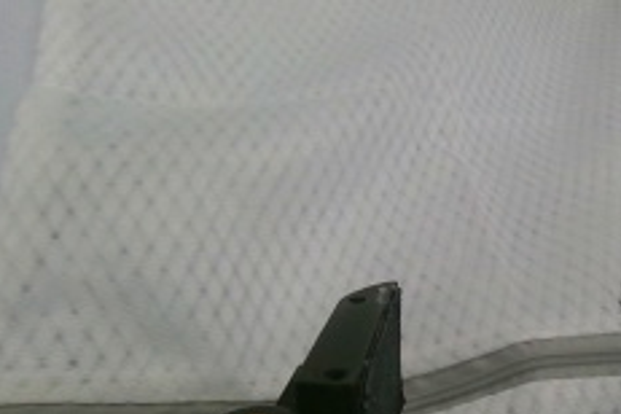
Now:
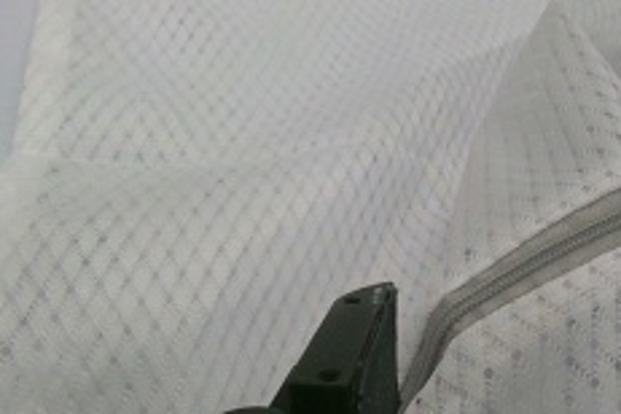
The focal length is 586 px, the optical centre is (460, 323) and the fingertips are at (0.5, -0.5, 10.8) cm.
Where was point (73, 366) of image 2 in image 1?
[101, 278]
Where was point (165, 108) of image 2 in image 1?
[177, 51]
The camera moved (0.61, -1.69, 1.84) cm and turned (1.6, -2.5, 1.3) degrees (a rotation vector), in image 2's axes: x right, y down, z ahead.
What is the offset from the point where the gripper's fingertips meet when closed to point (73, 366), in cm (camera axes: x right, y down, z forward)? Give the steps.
Match in image 1: (101, 278)
Lens distortion: small
With the camera's turn undone = (101, 278) rotated by (-1.6, 2.5, -1.3) degrees = (135, 303)
Parallax in y = 303 − 366 = -63 px
Pixels from centre = 303 − 323 = -20 px
Depth = (focal length × move down − pixels from centre × move ahead) ÷ parallax = (586 × (-1.69) − (-20) × 1.84) ÷ (-63) = (-990.34 − (-36.8)) ÷ (-63) = -953.54 ÷ (-63) = 15.1 cm
Right of the camera = (x − centre x) × depth ÷ focal length = (73 − 460) × 15.1 ÷ 586 = -10.0 cm
Down from the camera = (y − centre y) × depth ÷ focal length = (366 − 323) × 15.1 ÷ 586 = 1.1 cm
From the fingertips = (right, down, depth) − fingertips = (-10.0, 1.1, 15.1) − (0.5, -0.5, 10.8) = (-10.5, 1.6, 4.3) cm
Between the fingers? no
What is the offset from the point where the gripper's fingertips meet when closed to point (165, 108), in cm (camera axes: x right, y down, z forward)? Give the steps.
Match in image 1: (177, 51)
Lens distortion: small
With the camera's turn undone = (177, 51) rotated by (-1.6, 2.5, -1.3) degrees = (205, 82)
Parallax in x = 205 − 165 = 40 px
Pixels from centre = 205 − 460 = -255 px
Depth = (focal length × move right − pixels from centre × move ahead) ÷ parallax = (586 × 0.61 − (-255) × 1.84) ÷ 40 = (357.46 − (-469.2)) ÷ 40 = 826.66 ÷ 40 = 20.7 cm
Right of the camera = (x − centre x) × depth ÷ focal length = (165 − 460) × 20.7 ÷ 586 = -10.4 cm
Down from the camera = (y − centre y) × depth ÷ focal length = (108 − 323) × 20.7 ÷ 586 = -7.6 cm
From the fingertips = (right, down, depth) − fingertips = (-10.4, -7.6, 20.7) − (0.5, -0.5, 10.8) = (-10.9, -7.1, 9.9) cm
Between the fingers? no
